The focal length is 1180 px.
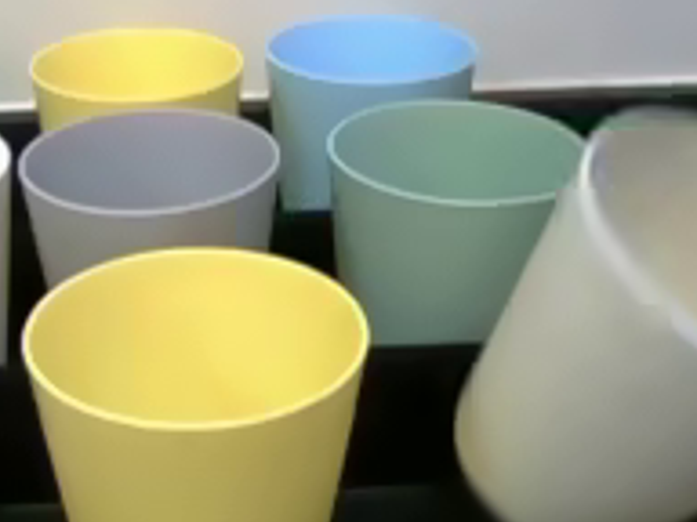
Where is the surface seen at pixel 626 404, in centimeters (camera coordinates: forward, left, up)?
(24.9, -5.6, -3.0)

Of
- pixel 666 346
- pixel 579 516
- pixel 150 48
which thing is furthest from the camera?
pixel 150 48

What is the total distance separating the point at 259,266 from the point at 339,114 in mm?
130

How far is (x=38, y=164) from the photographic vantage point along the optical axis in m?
0.338

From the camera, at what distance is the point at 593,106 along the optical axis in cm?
51.2

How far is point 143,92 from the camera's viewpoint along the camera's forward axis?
0.432 m

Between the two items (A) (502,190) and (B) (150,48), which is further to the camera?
(B) (150,48)

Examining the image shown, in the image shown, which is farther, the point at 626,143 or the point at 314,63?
the point at 314,63

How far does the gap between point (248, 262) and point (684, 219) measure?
9.8 centimetres

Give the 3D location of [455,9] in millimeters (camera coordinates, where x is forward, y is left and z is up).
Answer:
(485, -40, 98)

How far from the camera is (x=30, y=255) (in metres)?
0.371

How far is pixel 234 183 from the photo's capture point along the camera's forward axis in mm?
357

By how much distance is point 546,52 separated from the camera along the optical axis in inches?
19.72

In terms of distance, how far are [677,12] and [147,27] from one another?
0.212 m

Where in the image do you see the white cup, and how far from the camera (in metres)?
(669, 331), 0.236 metres

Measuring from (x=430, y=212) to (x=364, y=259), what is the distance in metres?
0.034

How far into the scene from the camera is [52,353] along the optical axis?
259mm

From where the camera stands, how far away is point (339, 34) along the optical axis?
17.86 inches
